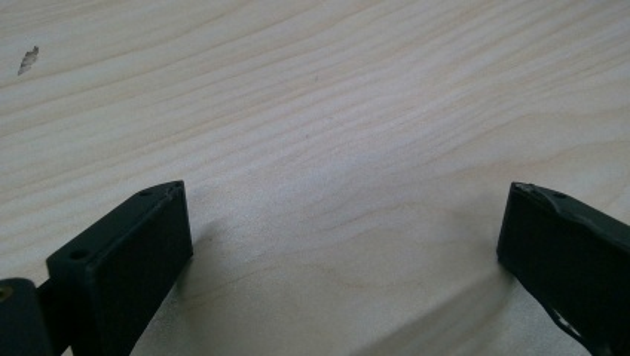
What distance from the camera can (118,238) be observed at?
62 mm

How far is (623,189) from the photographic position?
106mm

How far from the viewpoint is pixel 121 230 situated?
64mm

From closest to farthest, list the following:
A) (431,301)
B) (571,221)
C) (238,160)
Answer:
(571,221), (431,301), (238,160)

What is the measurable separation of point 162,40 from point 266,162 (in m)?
0.078

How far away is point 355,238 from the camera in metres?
0.100

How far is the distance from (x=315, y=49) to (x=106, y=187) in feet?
0.313

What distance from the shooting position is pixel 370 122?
11.9cm

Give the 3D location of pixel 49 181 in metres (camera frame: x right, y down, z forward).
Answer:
(-0.091, 0.001, 0.110)

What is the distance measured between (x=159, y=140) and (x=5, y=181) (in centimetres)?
5.3

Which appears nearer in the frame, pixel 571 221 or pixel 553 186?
pixel 571 221

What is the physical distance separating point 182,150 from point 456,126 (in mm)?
100

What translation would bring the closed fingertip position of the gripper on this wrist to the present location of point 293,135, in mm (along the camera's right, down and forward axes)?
(-17, -23, 3)

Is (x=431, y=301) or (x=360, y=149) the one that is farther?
(x=360, y=149)

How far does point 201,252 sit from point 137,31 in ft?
0.354

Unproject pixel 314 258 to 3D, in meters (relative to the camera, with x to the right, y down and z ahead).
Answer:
(0.000, 0.024, 0.097)

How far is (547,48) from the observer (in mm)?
135

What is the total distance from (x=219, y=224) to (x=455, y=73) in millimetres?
107

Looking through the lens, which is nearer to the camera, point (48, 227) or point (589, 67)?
point (48, 227)

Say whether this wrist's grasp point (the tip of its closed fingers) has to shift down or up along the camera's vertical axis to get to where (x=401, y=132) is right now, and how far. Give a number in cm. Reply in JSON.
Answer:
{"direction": "up", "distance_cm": 2.4}

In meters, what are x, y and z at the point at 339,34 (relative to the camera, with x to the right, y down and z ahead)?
(0.011, -0.062, 0.140)

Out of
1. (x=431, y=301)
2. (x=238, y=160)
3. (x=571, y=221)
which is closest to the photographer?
(x=571, y=221)

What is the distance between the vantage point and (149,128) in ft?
0.390

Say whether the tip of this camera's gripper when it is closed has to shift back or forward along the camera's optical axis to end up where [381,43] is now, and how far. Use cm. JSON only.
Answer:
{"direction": "forward", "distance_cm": 2.3}

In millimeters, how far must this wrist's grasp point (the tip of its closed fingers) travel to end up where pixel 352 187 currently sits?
8

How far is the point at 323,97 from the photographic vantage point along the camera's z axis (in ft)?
0.408

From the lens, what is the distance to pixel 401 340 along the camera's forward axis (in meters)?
0.087
